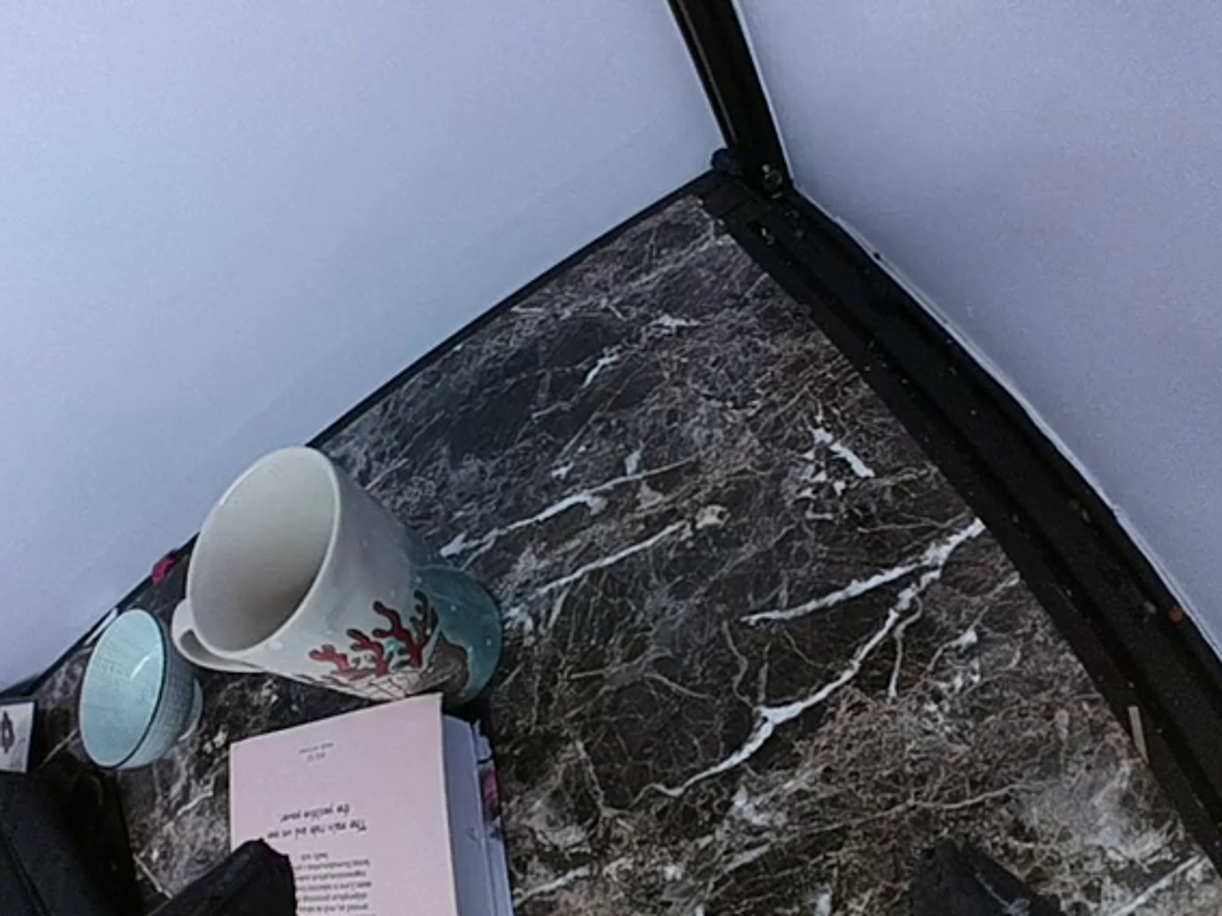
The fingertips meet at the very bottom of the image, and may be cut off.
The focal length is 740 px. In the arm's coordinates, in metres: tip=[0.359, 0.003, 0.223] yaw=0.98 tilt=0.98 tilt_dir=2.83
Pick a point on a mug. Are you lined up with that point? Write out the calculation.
Mug: pixel (358, 626)
Spot straight below the gripper: (810, 872)
Offset right in the image ≈ -0.148 m
Offset up in the image ≈ 0.095 m
Image right, in the arm's axes = (cos(yaw), sin(yaw)) = (cos(0.98), sin(0.98)) = (0.557, 0.830)
Image up, in the arm's axes = (-sin(yaw), cos(yaw)) = (-0.830, 0.557)
Move = offset right × image right + offset up × image up = -0.148 × (0.557, 0.830) + 0.095 × (-0.830, 0.557) = (-0.161, -0.070) m
Target = tip + move = (0.359, 0.003) + (-0.161, -0.070) = (0.198, -0.067) m
Length of the move = √((-0.161)² + (-0.070)²) = 0.176 m
Lined up (within 0.02 m)? 0.176 ≥ 0.02, so no
